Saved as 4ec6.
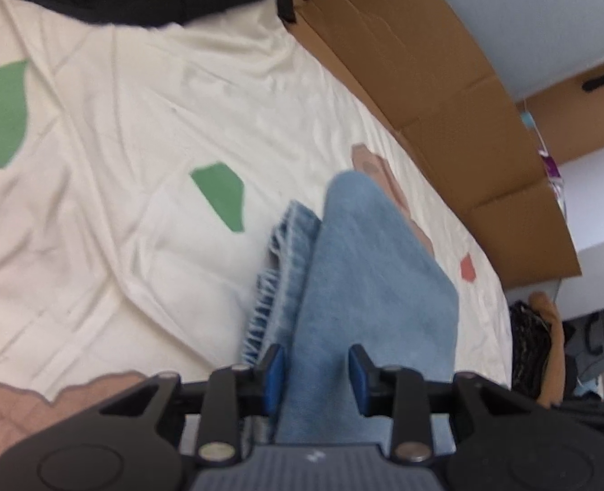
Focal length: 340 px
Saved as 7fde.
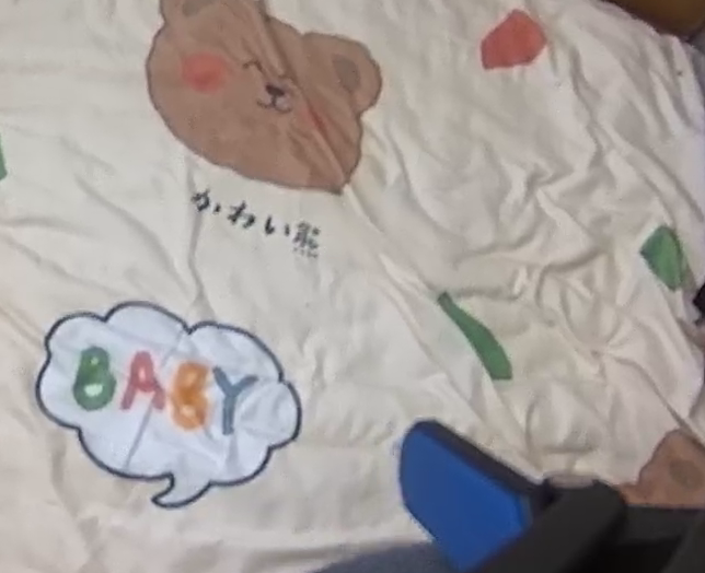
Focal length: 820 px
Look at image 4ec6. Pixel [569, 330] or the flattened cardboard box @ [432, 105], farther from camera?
Pixel [569, 330]
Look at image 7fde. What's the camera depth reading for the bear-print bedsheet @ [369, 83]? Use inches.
About 25.9 inches
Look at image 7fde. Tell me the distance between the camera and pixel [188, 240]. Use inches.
About 22.5 inches
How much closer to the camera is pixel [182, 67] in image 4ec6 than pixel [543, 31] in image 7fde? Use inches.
19.2 inches
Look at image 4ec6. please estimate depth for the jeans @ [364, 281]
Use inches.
About 7.5 inches
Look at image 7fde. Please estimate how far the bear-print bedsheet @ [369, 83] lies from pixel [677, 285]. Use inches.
About 12.1 inches
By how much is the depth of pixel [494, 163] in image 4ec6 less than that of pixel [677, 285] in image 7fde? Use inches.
4.5 inches
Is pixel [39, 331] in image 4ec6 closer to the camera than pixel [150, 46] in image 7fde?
Yes
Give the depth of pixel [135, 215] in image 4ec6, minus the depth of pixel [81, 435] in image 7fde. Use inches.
-12.6 inches
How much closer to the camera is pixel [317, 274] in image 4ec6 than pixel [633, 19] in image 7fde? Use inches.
22.6 inches
